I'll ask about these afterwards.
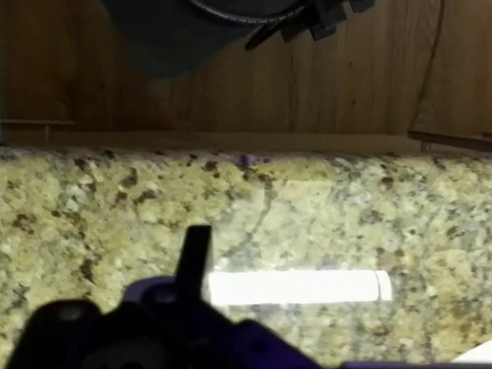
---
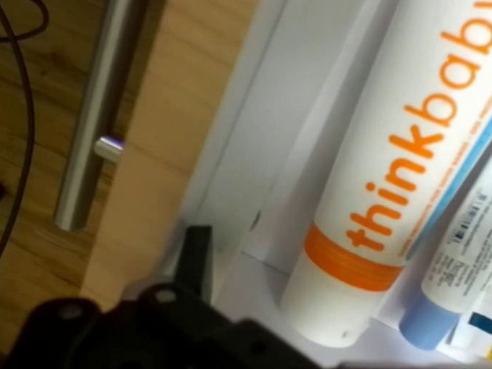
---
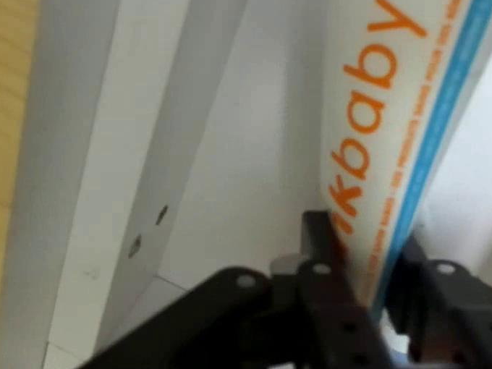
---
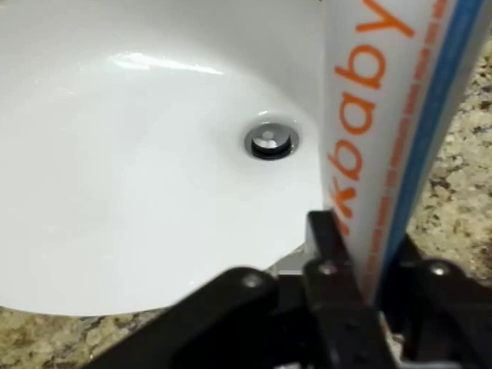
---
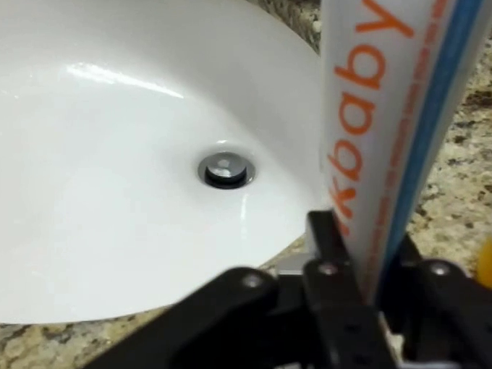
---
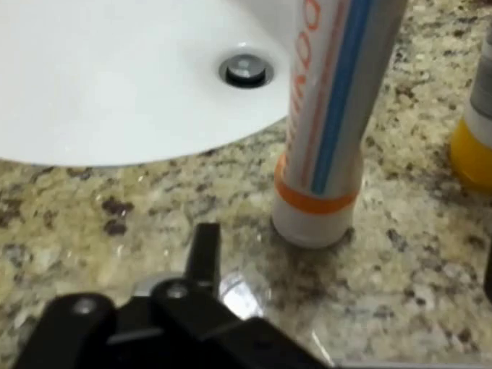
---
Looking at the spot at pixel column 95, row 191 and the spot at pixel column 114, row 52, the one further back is the spot at pixel column 114, row 52.
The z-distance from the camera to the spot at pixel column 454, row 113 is 26.9 centimetres.
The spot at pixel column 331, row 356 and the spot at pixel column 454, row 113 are 14.9 centimetres apart.
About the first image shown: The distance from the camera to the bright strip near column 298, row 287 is 31.4 centimetres.
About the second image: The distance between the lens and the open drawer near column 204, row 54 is 10.7 centimetres.
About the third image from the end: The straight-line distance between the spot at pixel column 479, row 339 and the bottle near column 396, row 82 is 5.3 centimetres.
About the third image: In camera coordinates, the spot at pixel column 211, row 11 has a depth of 13.8 centimetres.
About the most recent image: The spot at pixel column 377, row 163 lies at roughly 24.6 centimetres from the camera.
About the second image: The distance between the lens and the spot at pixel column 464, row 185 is 18.5 centimetres.
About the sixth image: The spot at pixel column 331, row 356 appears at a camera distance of 18.6 centimetres.
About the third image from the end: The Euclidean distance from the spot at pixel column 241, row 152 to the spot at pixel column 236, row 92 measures 7.8 centimetres.
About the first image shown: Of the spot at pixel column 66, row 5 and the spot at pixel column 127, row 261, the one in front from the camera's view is the spot at pixel column 127, row 261.
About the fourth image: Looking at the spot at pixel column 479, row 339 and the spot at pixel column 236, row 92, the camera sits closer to the spot at pixel column 479, row 339.
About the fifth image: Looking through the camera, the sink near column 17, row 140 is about 44.3 centimetres away.
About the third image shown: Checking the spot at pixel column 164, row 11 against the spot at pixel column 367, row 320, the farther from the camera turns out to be the spot at pixel column 164, row 11.
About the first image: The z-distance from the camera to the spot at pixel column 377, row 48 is 118.6 centimetres.
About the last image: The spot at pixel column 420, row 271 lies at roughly 20.9 centimetres from the camera.
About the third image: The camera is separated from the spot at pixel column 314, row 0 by 16.1 centimetres.
